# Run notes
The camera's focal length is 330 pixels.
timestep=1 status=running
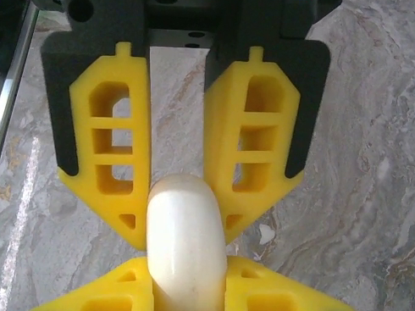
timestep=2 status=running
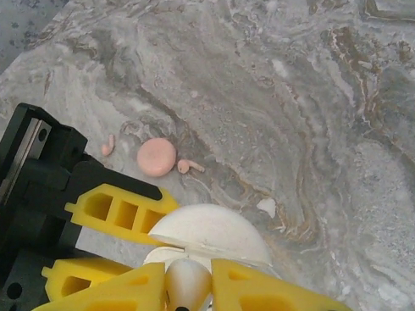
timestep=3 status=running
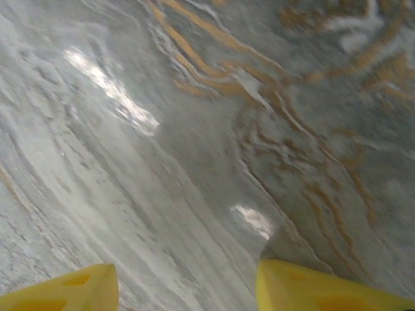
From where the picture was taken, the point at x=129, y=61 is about 0.08 meters away.
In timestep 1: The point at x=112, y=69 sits 0.08 meters from the camera.
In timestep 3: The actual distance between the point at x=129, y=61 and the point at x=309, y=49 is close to 0.04 meters.
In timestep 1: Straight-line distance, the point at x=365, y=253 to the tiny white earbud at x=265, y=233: 0.12 meters.
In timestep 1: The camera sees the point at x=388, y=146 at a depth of 0.44 meters.
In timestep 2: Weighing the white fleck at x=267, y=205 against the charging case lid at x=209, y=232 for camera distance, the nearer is the charging case lid.
